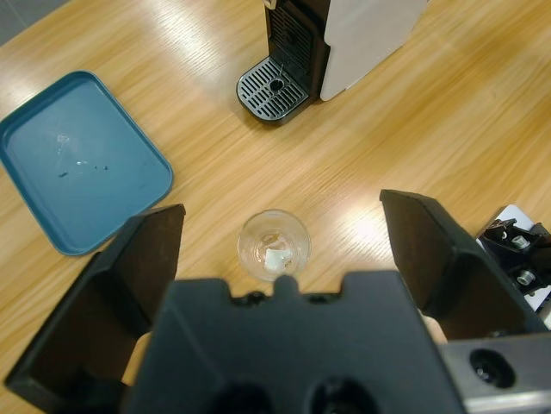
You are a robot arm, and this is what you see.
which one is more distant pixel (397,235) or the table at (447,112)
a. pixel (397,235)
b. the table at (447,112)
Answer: b
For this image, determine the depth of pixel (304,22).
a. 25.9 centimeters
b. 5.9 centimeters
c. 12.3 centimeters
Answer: a
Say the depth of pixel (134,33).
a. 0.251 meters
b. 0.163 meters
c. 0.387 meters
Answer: c
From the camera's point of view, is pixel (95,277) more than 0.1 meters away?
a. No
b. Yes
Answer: a
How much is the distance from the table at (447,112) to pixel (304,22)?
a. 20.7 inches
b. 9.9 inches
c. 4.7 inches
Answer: b
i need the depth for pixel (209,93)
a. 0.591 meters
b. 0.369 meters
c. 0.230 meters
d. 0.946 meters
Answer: b
